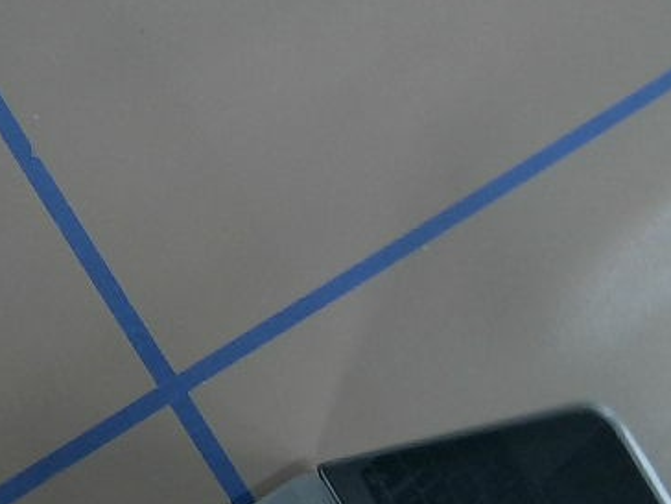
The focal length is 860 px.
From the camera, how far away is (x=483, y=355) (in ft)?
1.46

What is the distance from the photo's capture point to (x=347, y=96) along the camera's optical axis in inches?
18.07

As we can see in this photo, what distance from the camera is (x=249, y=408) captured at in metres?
0.42

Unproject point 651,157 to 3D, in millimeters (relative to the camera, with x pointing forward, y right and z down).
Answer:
(489, 178, -53)

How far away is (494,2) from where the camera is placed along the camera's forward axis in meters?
0.49

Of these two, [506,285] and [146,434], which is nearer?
[146,434]

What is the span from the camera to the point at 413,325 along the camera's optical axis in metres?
0.44

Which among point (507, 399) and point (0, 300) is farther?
point (507, 399)

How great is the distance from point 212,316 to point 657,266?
24.6 centimetres

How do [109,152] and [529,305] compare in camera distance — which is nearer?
[109,152]

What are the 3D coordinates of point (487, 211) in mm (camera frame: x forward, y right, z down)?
(463, 82, -22)

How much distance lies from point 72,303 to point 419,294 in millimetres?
174

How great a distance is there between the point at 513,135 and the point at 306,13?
130 mm

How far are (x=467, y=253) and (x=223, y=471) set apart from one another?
169 millimetres

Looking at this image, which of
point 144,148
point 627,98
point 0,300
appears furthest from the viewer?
point 627,98

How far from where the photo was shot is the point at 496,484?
0.29m

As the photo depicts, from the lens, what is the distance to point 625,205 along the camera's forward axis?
1.575 ft

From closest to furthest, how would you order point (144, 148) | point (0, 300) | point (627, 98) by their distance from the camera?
point (0, 300)
point (144, 148)
point (627, 98)

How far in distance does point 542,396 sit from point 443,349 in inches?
2.31

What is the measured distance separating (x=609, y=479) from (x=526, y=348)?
21.6 centimetres

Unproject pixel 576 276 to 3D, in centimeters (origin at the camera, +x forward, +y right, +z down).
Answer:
(46.5, 13.0, 1.3)

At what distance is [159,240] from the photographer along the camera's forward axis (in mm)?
423

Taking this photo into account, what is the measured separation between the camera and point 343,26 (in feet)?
1.53
